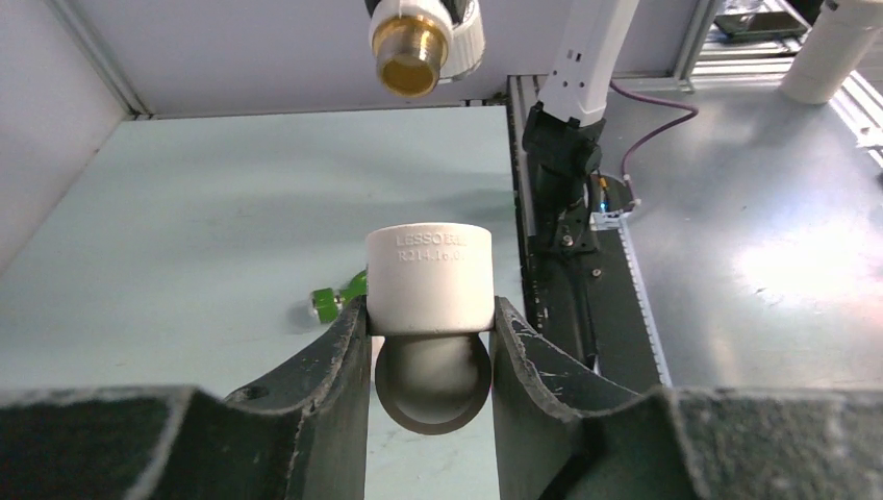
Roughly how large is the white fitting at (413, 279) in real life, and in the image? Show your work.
True size ≈ 3.5 cm
Edge pixels: (368, 281), (492, 276)
Size in the image = √((492 − 368)² + (281 − 276)²) = 124 px
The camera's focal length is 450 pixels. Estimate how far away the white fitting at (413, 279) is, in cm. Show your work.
Depth = focal length × true size / size in the image = 450 × 3.5 / 124 = 12.7 cm
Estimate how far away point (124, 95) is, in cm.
84.3
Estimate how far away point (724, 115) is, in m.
0.720
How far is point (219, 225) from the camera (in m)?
0.643
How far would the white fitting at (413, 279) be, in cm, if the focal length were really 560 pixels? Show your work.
Depth = focal length × true size / size in the image = 560 × 3.5 / 124 = 15.8 cm
